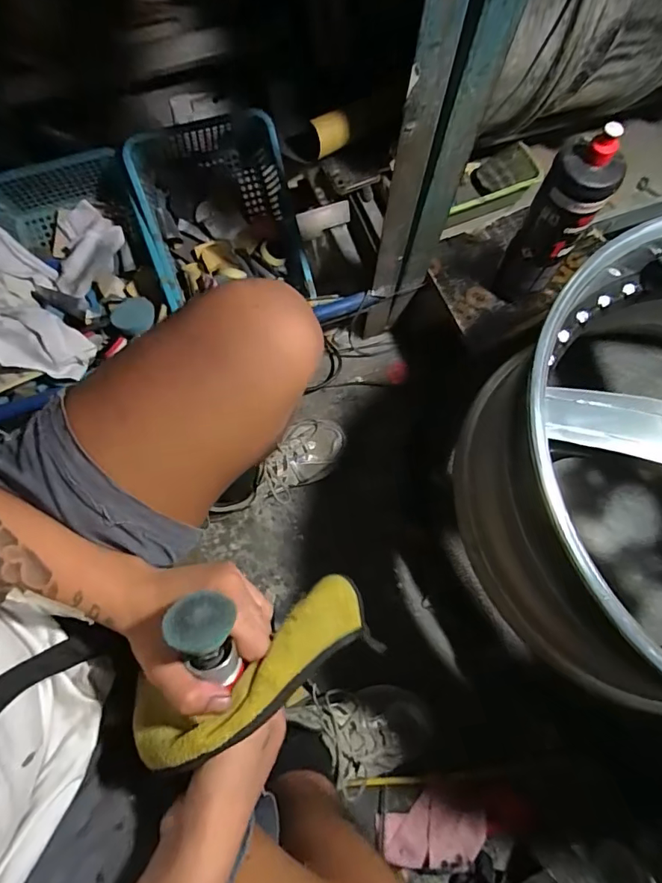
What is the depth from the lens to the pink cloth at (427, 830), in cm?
67.4
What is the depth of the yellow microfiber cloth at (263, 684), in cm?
38.6
